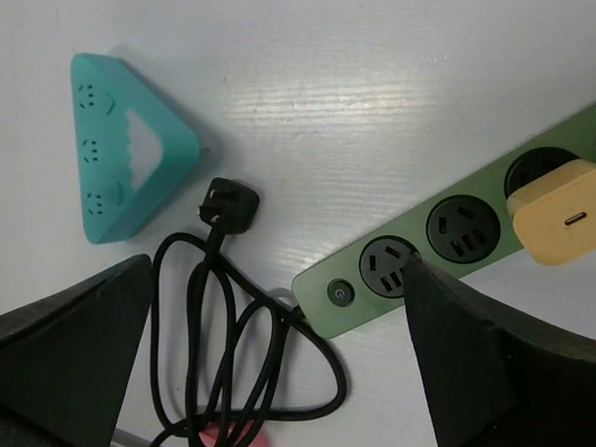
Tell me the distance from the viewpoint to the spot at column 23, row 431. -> Approx. 8.1cm
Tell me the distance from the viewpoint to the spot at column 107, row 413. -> Approx. 11.5cm
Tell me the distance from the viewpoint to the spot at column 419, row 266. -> Approx. 13.0cm
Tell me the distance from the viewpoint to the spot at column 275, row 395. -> Approx. 33.5cm
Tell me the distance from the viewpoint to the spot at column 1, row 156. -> Approx. 43.8cm
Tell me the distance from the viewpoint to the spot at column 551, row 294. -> Approx. 24.4cm
